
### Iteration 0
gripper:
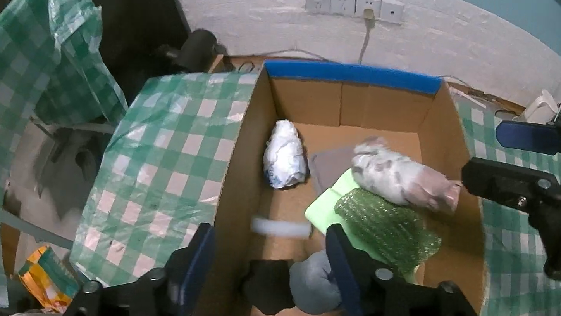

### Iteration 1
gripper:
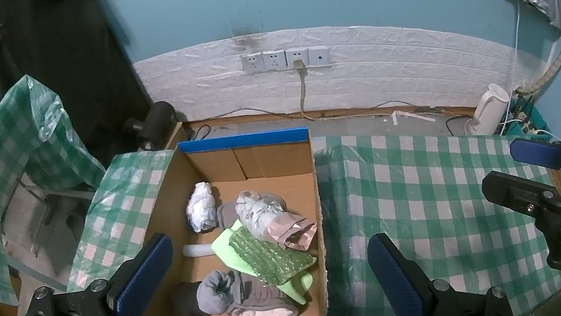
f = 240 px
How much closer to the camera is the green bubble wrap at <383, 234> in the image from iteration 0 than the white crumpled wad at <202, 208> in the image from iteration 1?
179 mm
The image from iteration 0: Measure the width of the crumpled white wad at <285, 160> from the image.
50 mm
